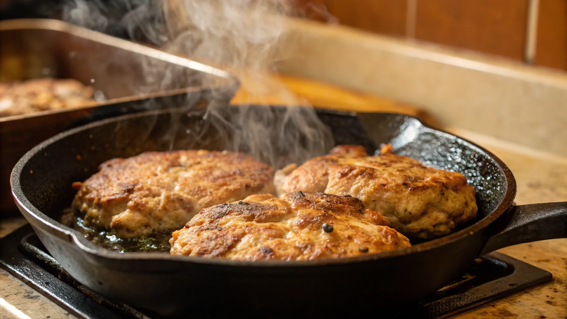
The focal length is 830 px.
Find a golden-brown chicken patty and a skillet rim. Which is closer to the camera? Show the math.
Golden-brown chicken patty: pixel (287, 229), depth ≈ 42.1 cm
Skillet rim: pixel (166, 257), depth ≈ 37.1 cm
Depths: 37.1 < 42.1
Closer to the camera: skillet rim
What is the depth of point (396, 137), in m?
0.573
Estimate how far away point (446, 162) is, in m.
0.538
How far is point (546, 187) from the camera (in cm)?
61.5
